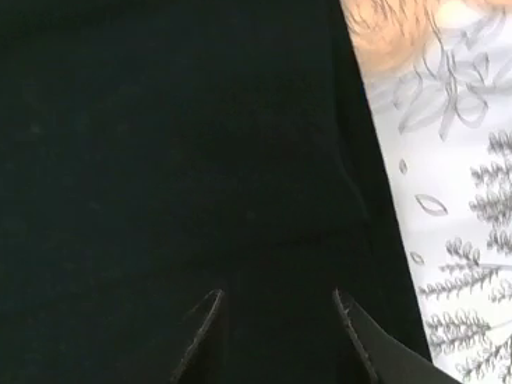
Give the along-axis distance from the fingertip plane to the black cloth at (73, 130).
5.8 centimetres
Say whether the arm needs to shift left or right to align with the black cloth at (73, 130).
left
